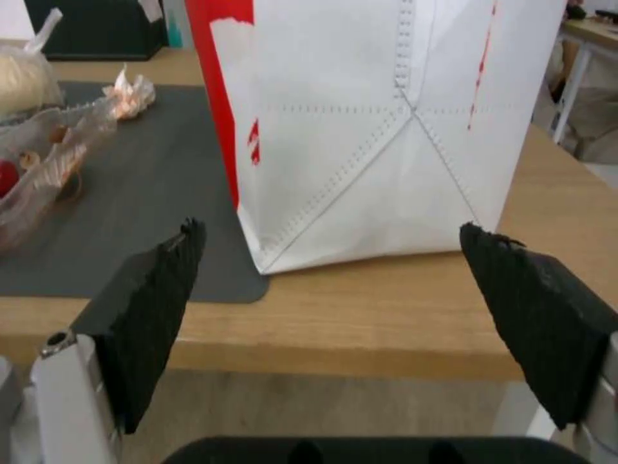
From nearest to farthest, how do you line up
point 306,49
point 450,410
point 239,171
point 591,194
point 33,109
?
point 306,49, point 239,171, point 591,194, point 33,109, point 450,410

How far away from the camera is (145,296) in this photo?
3.53 inches

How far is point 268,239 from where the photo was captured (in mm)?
233

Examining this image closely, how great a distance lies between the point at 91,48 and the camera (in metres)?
0.624

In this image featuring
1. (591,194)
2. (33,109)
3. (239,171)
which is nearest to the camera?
(239,171)

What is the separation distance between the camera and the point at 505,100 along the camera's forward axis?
0.215 m

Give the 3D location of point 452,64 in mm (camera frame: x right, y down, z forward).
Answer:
(90, -80, 197)

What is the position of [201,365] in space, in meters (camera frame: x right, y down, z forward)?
(-0.074, 0.069, 0.216)

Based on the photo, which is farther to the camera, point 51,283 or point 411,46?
point 51,283

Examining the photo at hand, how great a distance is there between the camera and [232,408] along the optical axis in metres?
0.957

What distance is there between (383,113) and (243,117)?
0.304 ft

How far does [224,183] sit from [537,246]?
1.031 feet

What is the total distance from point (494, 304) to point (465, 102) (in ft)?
0.445

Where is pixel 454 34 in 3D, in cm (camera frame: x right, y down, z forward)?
(8.9, -9.1, 19.1)

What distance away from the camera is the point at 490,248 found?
0.362ft

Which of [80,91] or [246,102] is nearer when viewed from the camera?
[246,102]

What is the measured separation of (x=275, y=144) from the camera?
0.208m

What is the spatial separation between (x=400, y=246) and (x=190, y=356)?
16.7cm

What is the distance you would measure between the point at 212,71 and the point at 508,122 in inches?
8.33

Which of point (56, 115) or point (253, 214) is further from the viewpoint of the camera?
point (56, 115)

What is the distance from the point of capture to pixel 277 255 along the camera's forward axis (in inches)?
9.37

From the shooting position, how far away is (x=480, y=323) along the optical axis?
0.234 m

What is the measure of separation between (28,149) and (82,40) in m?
0.371
